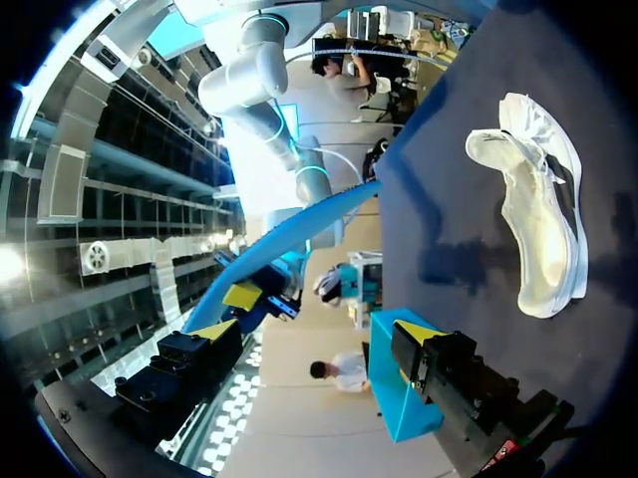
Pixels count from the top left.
Seen from the camera, point [339, 113] lies at a depth of 1.91 metres.
Along the optical axis, point [312, 337] is offset behind point [376, 383] by 1.89 metres.
Between point [376, 383] and point [357, 295], the distance is 1.34 metres.
Going straight from point [339, 113] to point [312, 337] covers 2.69 metres.
Of point [357, 295] and point [183, 109], the more remote from the camera is point [183, 109].
The camera sees point [199, 155] at a depth of 5.48 metres.
The distance between the lens and point [197, 209] is 5.56 metres.
The actual distance between point [183, 109] and point [199, 155] is close to 1.69 metres.
